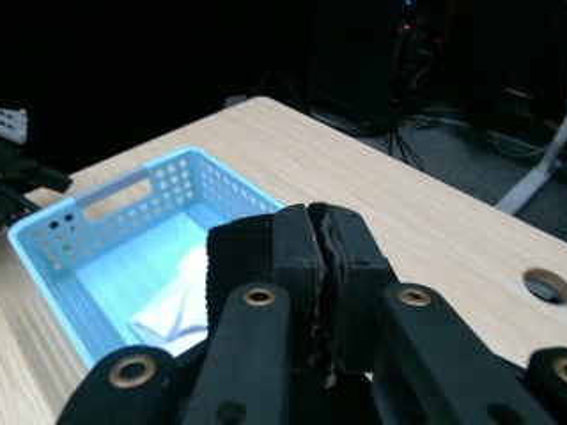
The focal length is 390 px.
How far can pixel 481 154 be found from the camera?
5.535 feet

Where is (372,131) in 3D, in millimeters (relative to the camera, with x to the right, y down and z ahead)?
(416, -375, 1793)

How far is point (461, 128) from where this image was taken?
6.069ft

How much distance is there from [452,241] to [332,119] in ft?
4.783

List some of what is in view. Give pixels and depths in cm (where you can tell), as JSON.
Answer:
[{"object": "basket", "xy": [110, 190], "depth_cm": 40.3}, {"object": "black sock", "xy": [238, 257]}]

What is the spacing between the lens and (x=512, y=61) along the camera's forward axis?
1694mm

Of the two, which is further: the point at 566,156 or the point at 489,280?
the point at 566,156

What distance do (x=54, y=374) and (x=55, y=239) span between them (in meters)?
0.127

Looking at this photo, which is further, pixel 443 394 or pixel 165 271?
pixel 165 271

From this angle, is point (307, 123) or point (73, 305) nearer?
point (73, 305)

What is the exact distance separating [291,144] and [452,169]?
122.4 cm

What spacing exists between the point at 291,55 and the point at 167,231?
125.8cm

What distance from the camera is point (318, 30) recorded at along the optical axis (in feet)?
5.394

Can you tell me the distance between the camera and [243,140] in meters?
0.615

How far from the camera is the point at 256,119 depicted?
665 mm

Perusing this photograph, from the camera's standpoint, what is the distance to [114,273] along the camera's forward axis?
41.5 cm

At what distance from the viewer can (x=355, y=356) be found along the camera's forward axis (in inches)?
3.17

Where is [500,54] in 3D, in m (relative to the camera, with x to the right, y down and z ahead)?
(0.971, -0.710, 1.715)
